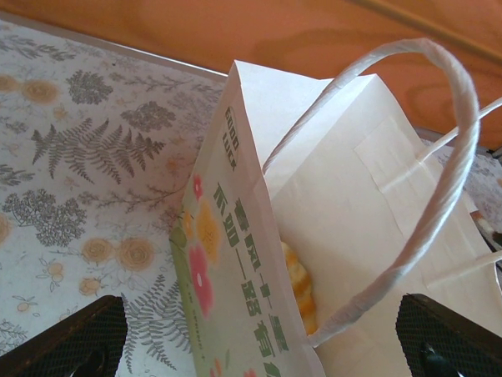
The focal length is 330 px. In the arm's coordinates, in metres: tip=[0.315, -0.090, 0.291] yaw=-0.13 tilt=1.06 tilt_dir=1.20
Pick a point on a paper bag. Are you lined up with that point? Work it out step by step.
Paper bag: at (389, 216)
Spot straight below the gripper: (148, 371)
Gap right in the picture ≈ 0.135 m
Gap up in the picture ≈ 0.094 m
Picture right, in the arm's axes = (cos(yaw), sin(yaw)) = (cos(-0.13), sin(-0.13)) = (0.992, -0.130)
Picture up, in the arm's axes = (-sin(yaw), cos(yaw)) = (0.130, 0.992)
Move = gap right · picture right + gap up · picture up = 0.135 · (0.992, -0.130) + 0.094 · (0.130, 0.992) = (0.146, 0.076) m
New position = tip + move = (0.315, -0.090) + (0.146, 0.076) = (0.461, -0.014) m
Length of the move = √(0.146² + 0.076²) = 0.165 m
Lined up (within 0.02 m)? 0.165 ≥ 0.02, so no
